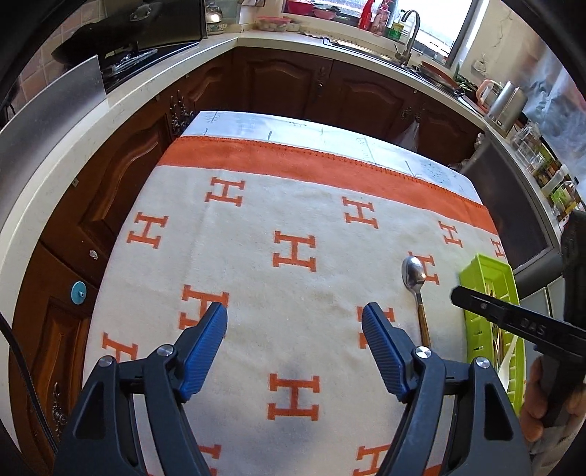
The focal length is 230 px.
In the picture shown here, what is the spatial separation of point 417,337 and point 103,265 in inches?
18.77

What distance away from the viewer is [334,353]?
19.4 centimetres

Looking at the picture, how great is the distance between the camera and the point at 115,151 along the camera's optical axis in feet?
0.833

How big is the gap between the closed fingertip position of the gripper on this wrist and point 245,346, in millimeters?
86

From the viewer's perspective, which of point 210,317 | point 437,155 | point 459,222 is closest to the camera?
point 210,317

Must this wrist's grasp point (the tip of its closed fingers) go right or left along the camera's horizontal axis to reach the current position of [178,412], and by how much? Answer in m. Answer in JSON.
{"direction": "left", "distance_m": 0.034}

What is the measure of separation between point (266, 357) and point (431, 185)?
1.316 feet

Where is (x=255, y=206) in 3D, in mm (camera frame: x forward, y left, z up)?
(262, 43, 50)

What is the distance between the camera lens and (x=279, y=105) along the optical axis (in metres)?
0.753

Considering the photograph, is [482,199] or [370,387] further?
[482,199]

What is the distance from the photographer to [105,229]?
0.283 m

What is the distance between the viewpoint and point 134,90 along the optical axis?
0.730 ft

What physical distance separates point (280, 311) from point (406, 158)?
0.396 metres

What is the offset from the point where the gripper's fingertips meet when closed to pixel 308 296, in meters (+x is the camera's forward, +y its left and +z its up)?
(0.088, -0.017, -0.013)

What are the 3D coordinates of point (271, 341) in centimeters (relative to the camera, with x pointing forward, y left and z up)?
(19.2, 1.8, -8.4)

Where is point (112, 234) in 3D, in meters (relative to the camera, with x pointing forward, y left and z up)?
(0.305, 0.316, 0.026)

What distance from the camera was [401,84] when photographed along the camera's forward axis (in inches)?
23.46

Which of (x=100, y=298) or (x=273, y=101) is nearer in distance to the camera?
(x=100, y=298)

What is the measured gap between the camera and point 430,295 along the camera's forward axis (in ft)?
0.794

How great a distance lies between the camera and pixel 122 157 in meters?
0.281

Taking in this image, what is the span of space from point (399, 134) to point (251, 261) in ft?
2.928

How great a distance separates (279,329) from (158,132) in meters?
0.452

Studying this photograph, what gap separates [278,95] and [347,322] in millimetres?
835

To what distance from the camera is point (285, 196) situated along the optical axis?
0.277 metres

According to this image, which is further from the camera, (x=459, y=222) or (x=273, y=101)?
(x=273, y=101)

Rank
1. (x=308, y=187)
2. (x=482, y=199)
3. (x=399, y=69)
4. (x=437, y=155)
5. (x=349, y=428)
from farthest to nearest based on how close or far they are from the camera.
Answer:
1. (x=437, y=155)
2. (x=482, y=199)
3. (x=399, y=69)
4. (x=308, y=187)
5. (x=349, y=428)

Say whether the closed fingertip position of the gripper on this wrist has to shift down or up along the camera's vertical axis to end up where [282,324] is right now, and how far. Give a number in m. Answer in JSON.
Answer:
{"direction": "down", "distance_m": 0.036}
